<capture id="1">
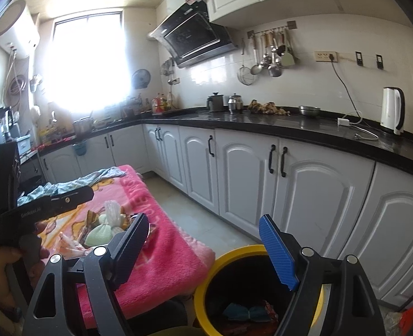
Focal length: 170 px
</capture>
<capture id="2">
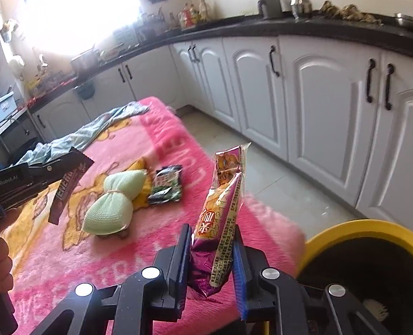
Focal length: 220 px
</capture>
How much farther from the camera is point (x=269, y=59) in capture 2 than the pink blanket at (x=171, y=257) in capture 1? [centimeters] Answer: 44.9 centimeters
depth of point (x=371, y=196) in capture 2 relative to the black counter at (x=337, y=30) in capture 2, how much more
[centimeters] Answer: 17.7 centimeters
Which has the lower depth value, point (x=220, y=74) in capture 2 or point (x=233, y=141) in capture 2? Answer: point (x=220, y=74) in capture 2
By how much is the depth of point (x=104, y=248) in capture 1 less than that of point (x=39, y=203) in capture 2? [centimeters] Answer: 35.8 centimeters
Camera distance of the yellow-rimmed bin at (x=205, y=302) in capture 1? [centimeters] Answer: 27.5 centimeters
